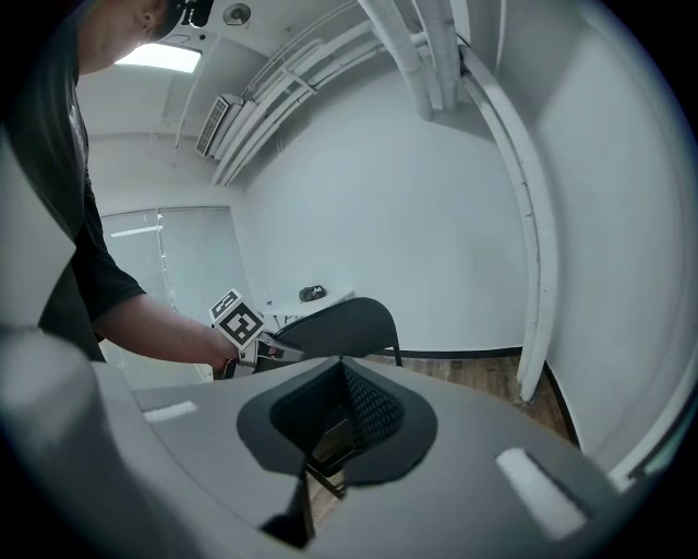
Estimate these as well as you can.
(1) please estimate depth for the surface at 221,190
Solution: 2087 millimeters
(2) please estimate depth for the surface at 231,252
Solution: 2251 millimeters
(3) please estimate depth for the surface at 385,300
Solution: 1517 millimeters
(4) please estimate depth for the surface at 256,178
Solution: 2128 millimeters
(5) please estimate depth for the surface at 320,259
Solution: 1806 millimeters
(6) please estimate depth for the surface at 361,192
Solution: 1377 millimeters
